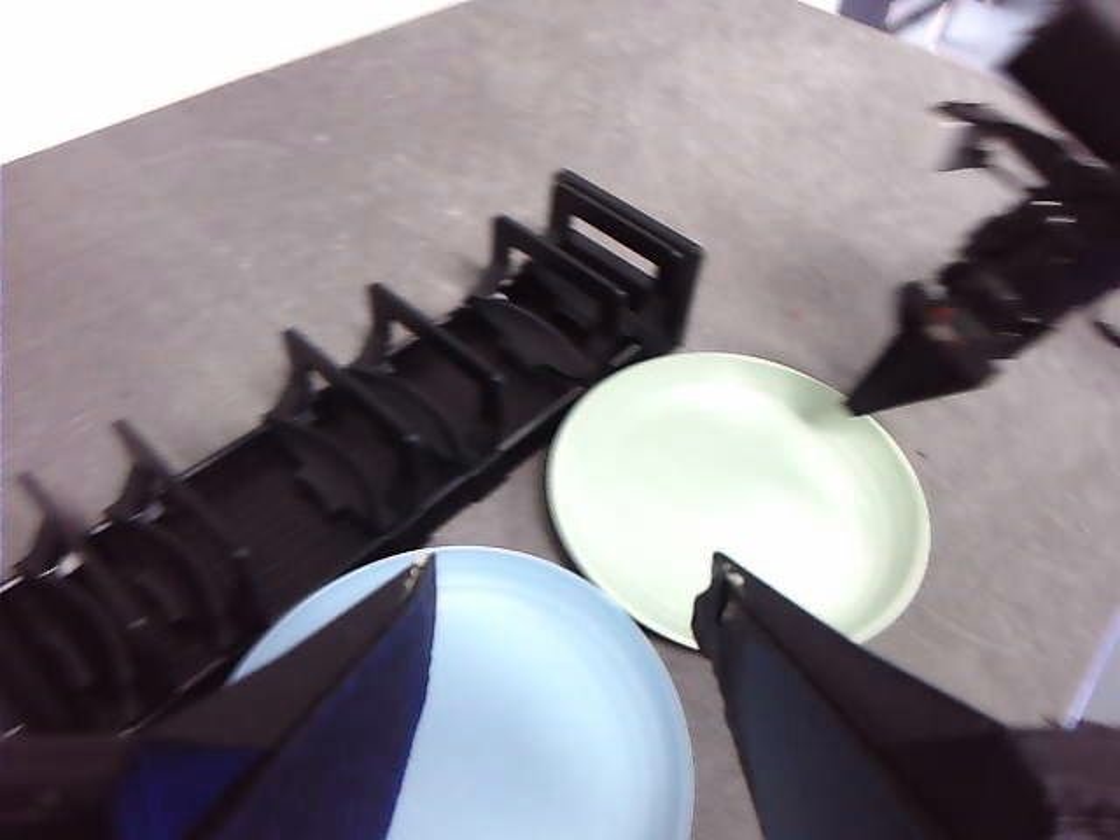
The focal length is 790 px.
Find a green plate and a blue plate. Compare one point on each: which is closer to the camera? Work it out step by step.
Green plate: pixel (690, 455), depth ~ 47.2 cm
Blue plate: pixel (553, 734), depth ~ 36.9 cm
Compare the depths: 36.9 < 47.2
Closer to the camera: blue plate
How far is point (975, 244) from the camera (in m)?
0.41
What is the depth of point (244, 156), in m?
0.66
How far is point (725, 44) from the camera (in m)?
0.83
